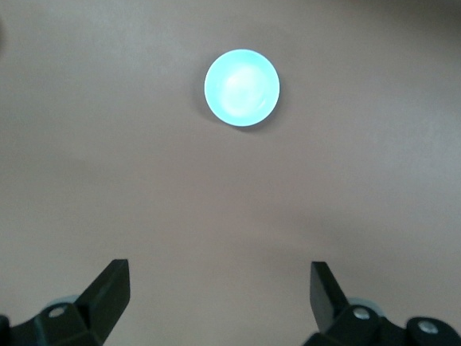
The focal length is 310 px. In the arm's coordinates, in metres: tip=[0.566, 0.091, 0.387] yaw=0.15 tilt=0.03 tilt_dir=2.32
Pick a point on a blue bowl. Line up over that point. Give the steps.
Blue bowl: pixel (241, 88)
Where the gripper would land: (238, 168)
Offset right in the image ≈ 0.008 m
Offset up in the image ≈ 0.140 m
Image right, in the arm's axes = (cos(yaw), sin(yaw)) = (cos(0.15), sin(0.15)) = (0.989, 0.149)
Image up, in the arm's axes = (-sin(yaw), cos(yaw)) = (-0.149, 0.989)
Move = offset right × image right + offset up × image up = 0.008 × (0.989, 0.149) + 0.140 × (-0.149, 0.989) = (-0.013, 0.140) m
Goal = tip + move = (0.566, 0.091) + (-0.013, 0.140) = (0.553, 0.231) m
Length of the move = √((-0.013)² + 0.140²) = 0.141 m
Already lined up (within 0.02 m)? 0.141 ≥ 0.02, so no
